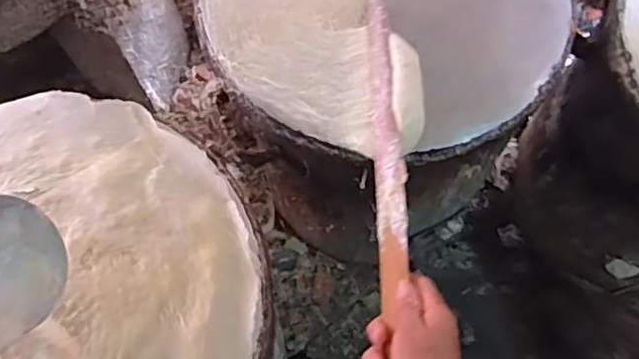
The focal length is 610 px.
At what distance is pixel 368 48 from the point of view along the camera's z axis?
60.6cm

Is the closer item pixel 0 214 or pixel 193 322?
pixel 0 214

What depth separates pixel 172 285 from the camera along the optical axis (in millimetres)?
511

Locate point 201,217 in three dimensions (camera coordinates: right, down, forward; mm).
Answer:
(-103, 34, 539)

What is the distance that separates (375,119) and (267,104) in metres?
0.11

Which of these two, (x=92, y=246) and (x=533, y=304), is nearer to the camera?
(x=92, y=246)

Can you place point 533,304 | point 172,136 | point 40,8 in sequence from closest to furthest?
1. point 172,136
2. point 40,8
3. point 533,304

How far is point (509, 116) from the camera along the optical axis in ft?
1.95

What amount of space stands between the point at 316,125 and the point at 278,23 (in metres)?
0.12

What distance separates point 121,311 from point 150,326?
2.7cm

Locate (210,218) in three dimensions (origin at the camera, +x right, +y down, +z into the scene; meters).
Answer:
(-0.095, 0.035, 0.539)

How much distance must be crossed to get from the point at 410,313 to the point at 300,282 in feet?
1.71

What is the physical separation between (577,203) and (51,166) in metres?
0.66

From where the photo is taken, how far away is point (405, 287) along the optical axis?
516 mm

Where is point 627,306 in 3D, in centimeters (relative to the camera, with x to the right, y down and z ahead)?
(53.9, 22.3, 104.8)

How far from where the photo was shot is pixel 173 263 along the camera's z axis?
1.702 feet

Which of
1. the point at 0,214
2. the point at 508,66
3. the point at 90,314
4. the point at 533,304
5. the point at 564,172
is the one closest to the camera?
the point at 0,214

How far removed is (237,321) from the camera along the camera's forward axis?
1.652 feet

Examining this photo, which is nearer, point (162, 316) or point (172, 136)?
point (162, 316)

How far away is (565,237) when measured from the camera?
92.2 centimetres

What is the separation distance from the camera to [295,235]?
1007 mm

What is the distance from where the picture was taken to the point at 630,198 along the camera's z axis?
752 mm

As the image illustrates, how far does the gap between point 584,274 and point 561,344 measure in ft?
1.14
